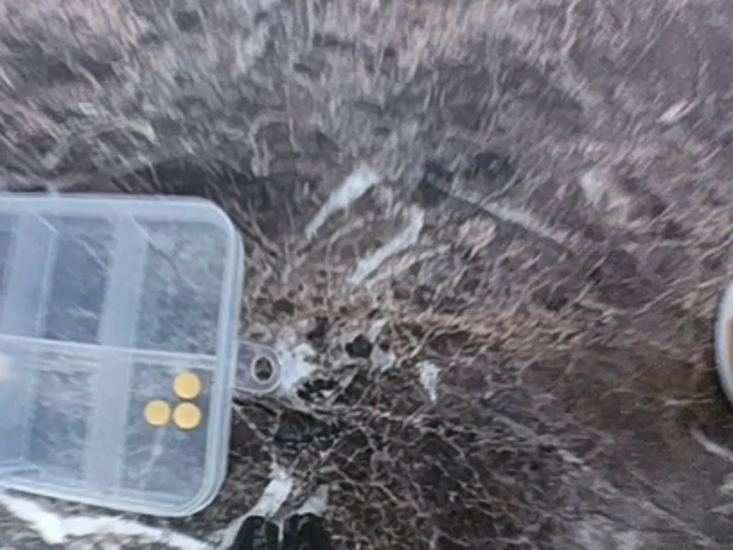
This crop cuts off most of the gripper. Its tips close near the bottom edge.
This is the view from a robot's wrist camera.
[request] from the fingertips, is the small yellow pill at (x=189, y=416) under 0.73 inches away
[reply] no
